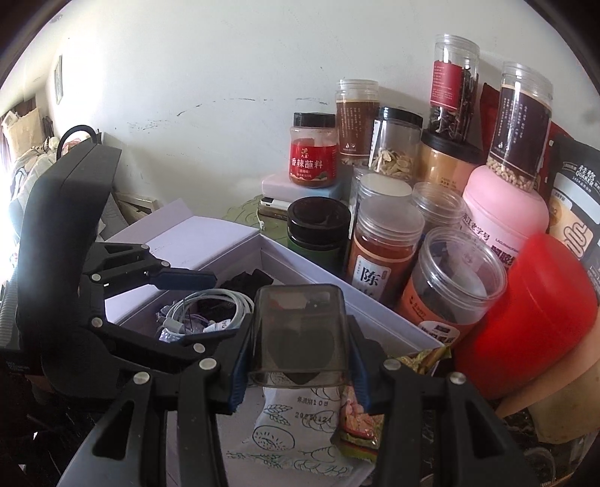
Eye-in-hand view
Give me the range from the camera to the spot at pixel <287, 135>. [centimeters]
approximately 35.6 centimeters

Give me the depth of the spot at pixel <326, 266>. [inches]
approximately 10.3 inches

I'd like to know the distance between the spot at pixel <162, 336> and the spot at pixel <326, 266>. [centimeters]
approximately 18.7 centimeters

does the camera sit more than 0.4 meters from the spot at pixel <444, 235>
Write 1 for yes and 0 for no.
0

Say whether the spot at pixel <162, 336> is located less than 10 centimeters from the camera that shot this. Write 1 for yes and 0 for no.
0

